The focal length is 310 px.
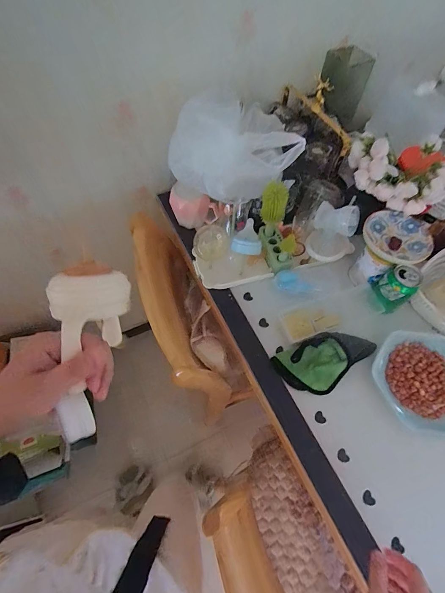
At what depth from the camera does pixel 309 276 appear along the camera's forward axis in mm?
693

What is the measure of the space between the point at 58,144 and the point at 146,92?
244 millimetres

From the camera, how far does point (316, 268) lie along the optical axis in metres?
0.710

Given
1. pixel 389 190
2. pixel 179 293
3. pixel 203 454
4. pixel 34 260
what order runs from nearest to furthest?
1. pixel 389 190
2. pixel 34 260
3. pixel 179 293
4. pixel 203 454

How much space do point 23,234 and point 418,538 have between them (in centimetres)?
99.4

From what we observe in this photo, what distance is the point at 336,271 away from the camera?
0.709m

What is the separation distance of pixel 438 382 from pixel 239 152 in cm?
57.2

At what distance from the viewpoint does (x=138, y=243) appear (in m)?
0.784

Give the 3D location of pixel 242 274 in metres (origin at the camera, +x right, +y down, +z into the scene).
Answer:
(0.044, -0.050, 0.701)

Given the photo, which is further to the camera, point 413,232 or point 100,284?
point 413,232

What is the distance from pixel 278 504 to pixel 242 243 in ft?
2.121

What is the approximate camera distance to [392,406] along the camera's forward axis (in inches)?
22.95

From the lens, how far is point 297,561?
0.727 metres

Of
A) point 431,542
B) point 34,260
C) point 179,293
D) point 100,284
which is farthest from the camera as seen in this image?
point 179,293

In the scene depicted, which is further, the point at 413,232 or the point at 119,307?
the point at 413,232

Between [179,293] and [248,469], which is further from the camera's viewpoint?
[179,293]

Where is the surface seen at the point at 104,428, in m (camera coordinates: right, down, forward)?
(-0.475, 0.531, 1.264)

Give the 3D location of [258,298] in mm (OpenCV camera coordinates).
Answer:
(78, 5, 684)

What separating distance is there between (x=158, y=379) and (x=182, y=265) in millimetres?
639

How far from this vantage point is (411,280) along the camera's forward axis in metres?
0.588

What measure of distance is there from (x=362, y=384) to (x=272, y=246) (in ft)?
1.129

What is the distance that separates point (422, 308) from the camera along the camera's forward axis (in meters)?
0.667

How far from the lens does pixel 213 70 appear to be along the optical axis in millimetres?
654
